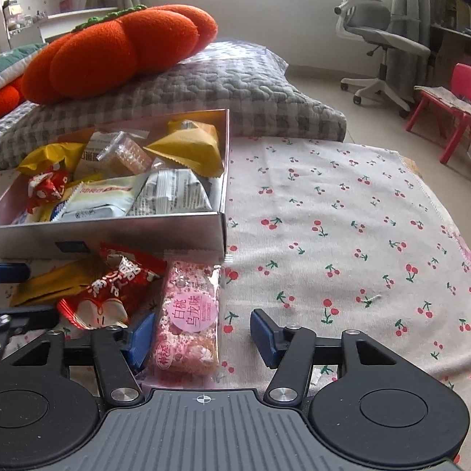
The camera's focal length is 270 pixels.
[request] Drawing a vertical divider line midway between the pink snack bar at (190, 315) and the gold bar at (56, 282), which side of it is the gold bar at (56, 282) on, right or left?
[reply] left
[request] If a cord tied at the lens exactly reached the red packet at (109, 290), would it be too short for the orange pumpkin plush at (117, 46)?
[reply] yes
[request] Would a block dropped immediately to the image-right of the pink snack bar at (190, 315) crowd the space between the pink snack bar at (190, 315) and the red packet at (109, 290)?
[reply] no
